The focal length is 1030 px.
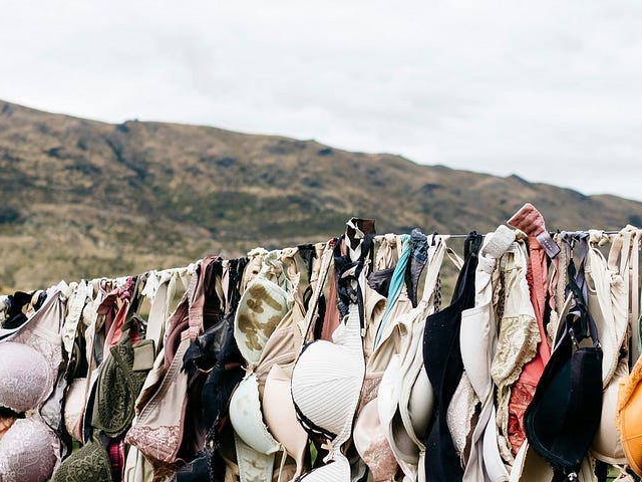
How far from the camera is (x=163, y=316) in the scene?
12.6 ft

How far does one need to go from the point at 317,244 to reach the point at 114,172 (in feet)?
223

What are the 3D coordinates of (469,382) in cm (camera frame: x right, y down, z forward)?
(37, 35, 251)

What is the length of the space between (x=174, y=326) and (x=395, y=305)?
1149 millimetres

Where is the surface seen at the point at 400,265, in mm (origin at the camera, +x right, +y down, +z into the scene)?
(223, 69, 2863)

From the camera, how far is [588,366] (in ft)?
7.52

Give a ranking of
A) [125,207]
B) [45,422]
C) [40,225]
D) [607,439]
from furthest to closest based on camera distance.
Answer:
[125,207], [40,225], [45,422], [607,439]

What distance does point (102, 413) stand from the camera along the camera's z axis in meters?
3.77

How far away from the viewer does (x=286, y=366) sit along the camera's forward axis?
3.24 metres

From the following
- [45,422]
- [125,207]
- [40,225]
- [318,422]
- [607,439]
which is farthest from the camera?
[125,207]

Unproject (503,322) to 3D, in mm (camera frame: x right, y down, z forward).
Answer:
(446, 200, 2499)

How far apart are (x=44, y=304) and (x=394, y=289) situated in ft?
6.82

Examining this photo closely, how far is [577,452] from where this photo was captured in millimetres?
2291

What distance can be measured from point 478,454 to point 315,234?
1597 inches

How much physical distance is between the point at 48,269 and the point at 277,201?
916 inches

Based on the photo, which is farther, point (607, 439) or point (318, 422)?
point (318, 422)

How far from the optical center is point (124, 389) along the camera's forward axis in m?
3.76

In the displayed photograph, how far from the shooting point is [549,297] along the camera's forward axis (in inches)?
99.0

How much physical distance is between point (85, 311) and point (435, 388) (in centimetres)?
210

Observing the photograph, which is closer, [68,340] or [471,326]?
[471,326]

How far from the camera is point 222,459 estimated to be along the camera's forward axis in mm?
3381

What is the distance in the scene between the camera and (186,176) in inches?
2749

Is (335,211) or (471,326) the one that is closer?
(471,326)
